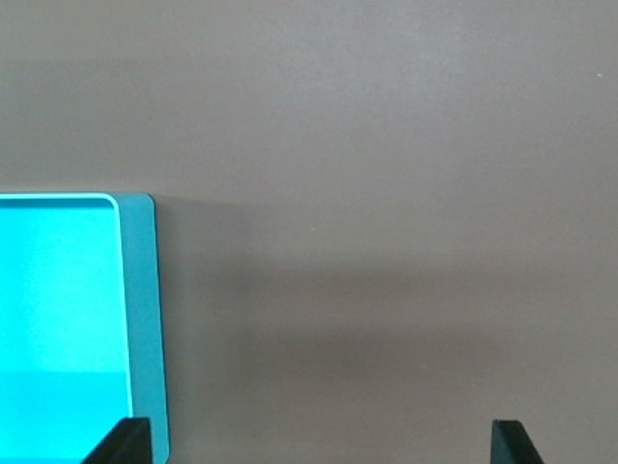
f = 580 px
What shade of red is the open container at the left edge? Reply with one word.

Blue

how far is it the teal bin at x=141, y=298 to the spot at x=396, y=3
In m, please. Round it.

0.38 meters.

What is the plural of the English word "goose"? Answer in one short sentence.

The plural of "goose" is "geese".

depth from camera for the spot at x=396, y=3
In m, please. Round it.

0.55 meters.

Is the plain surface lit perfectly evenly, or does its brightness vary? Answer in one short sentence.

Its brightness varies, with soft darker areas of shadow.

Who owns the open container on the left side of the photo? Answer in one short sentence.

I can't tell from the photo who owns it.

